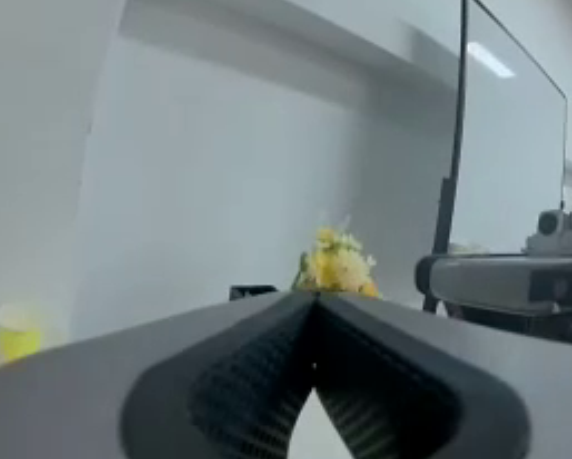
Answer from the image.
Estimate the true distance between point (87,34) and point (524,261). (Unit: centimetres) 60.6
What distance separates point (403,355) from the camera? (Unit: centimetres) 8.0
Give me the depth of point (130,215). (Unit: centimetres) 70.6
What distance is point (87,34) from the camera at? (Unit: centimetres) 42.5
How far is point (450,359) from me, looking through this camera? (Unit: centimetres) 7.4
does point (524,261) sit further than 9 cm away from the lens yes
